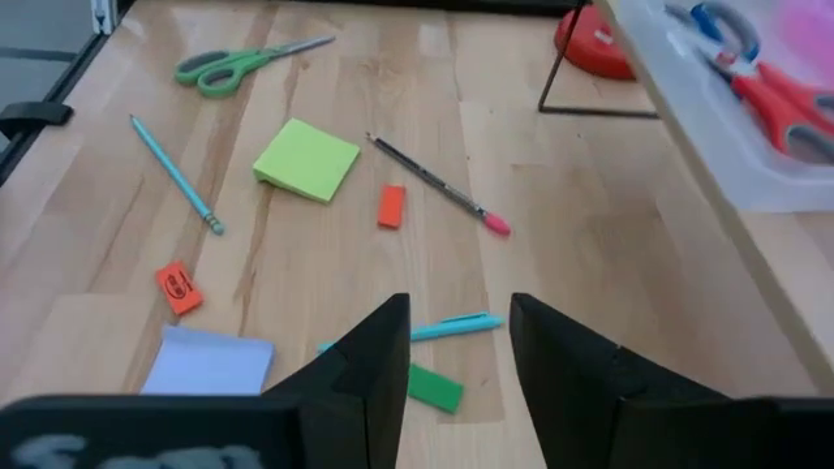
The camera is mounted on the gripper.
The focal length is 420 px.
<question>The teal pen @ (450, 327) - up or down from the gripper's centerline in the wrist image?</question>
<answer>down</answer>
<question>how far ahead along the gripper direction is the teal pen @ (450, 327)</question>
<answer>180 millimetres</answer>
